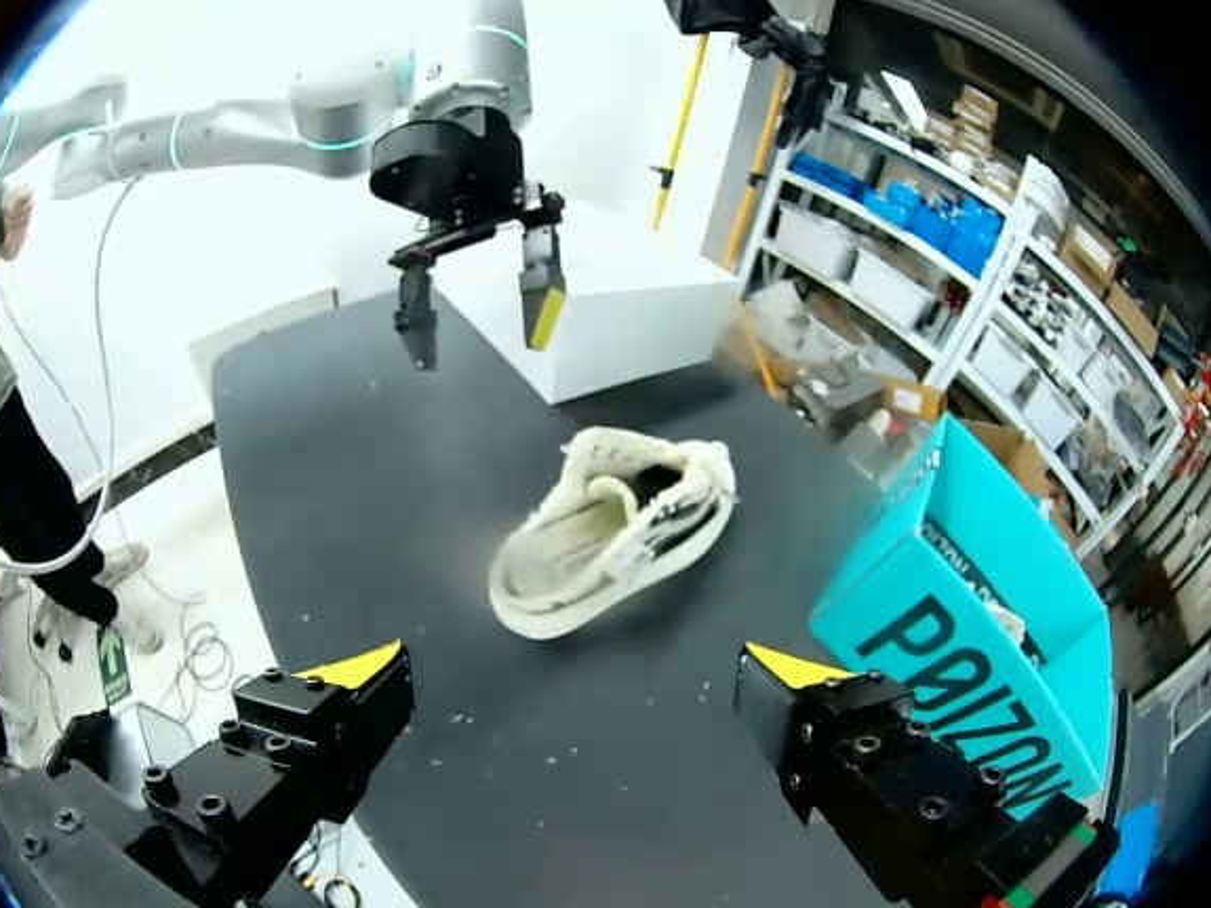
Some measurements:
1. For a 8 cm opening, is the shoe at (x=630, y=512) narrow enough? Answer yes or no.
No.
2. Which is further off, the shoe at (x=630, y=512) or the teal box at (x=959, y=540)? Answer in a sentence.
The teal box is the farther one.
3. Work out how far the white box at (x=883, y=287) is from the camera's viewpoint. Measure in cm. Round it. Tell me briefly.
Depth: 151 cm.
